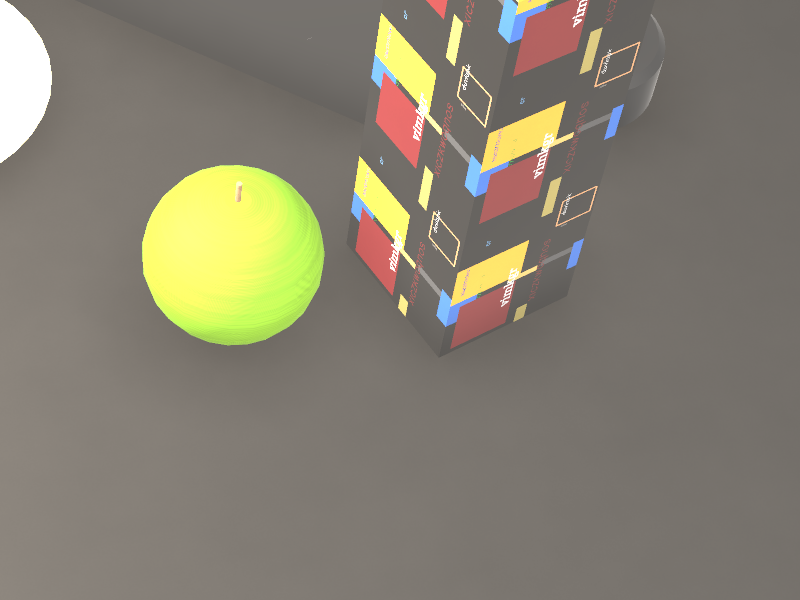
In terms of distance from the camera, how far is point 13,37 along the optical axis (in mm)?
931

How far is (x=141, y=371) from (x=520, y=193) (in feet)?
0.59

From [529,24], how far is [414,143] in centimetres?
10.7

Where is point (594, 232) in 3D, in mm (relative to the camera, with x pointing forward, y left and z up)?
(915, -91, 32)

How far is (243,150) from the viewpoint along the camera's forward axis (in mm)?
921

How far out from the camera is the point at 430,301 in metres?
0.84

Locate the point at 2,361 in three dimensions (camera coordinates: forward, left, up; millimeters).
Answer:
(829, 169, -26)

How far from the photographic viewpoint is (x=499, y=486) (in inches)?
32.27

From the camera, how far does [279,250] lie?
2.634 feet

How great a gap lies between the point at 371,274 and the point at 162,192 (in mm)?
105

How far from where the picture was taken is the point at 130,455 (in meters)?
0.81

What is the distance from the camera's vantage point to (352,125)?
0.94 metres

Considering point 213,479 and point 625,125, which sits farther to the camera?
point 625,125

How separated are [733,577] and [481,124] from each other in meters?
0.22

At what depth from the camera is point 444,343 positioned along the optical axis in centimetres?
85.0

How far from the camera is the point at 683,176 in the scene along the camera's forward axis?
944 mm

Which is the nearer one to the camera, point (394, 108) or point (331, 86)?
point (394, 108)

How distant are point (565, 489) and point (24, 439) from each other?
226mm

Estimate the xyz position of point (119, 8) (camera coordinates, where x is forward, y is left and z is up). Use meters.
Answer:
(0.959, 0.138, 0.143)

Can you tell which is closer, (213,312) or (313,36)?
(213,312)

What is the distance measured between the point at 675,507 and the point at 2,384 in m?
0.29
